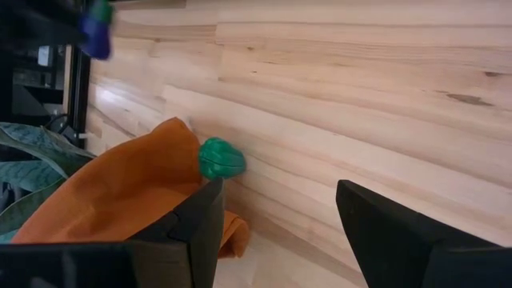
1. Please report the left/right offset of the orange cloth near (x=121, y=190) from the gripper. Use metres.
left: 0.144
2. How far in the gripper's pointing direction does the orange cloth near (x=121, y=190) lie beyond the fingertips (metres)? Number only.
0.127
